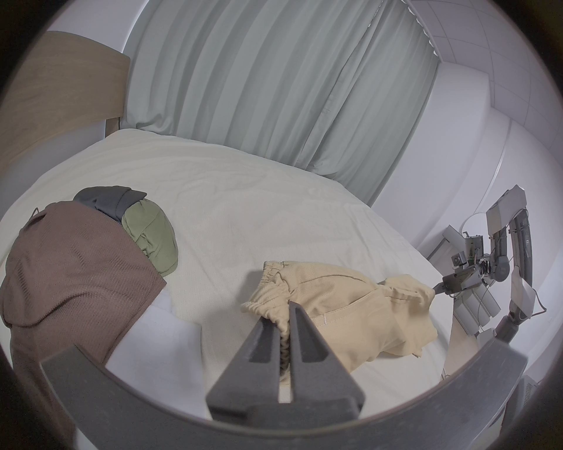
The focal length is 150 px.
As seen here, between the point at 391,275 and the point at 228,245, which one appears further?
the point at 391,275

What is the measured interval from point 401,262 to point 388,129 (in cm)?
159.8

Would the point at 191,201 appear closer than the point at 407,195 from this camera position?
Yes

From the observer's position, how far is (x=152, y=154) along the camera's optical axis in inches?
17.55

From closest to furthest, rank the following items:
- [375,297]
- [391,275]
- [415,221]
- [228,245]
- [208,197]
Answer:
[375,297] → [228,245] → [208,197] → [391,275] → [415,221]

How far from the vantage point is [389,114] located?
1.167 metres

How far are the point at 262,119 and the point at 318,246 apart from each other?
3.360 feet

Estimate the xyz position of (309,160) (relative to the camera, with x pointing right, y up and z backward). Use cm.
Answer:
(25.3, 57.8, -128.4)

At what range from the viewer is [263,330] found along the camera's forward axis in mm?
62

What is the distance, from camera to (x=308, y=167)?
137.3cm

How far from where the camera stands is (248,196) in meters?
0.471

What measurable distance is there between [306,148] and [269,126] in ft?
1.233

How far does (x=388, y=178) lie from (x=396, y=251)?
161.9 cm

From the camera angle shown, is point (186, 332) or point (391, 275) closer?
point (186, 332)

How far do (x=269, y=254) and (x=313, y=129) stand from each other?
1.202 meters

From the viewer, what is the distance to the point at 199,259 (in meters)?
0.230

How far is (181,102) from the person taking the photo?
68.2 centimetres

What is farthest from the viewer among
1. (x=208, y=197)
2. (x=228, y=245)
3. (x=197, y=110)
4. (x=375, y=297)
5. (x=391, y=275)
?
(x=197, y=110)

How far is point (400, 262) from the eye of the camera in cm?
52.0

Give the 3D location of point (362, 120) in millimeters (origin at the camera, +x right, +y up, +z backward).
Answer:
(776, 1002, -1164)

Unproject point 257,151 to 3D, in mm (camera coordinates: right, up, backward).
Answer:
(-191, 580, -1111)

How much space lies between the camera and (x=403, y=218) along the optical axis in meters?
1.639

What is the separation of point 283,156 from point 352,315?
4.317 ft
